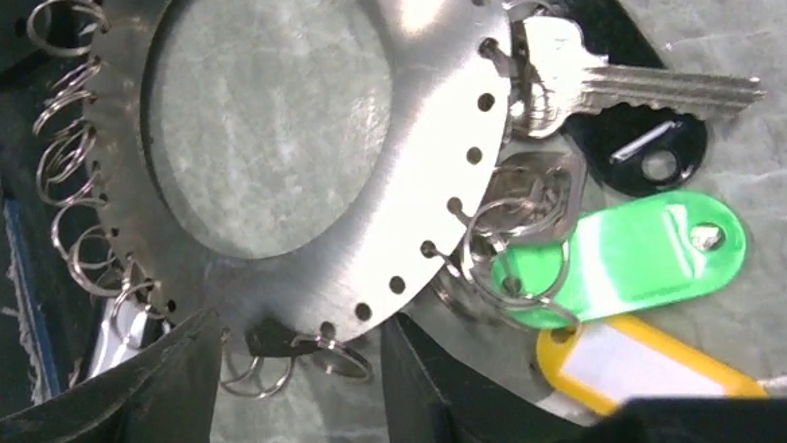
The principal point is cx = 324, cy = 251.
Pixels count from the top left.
Q: how far away is the silver key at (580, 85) from the gripper's fingertips in x, y and z? use centimetres and camera axes x right, y up, z backward, measuring from the fingertips.
A: 6.2, 5.5, 2.3
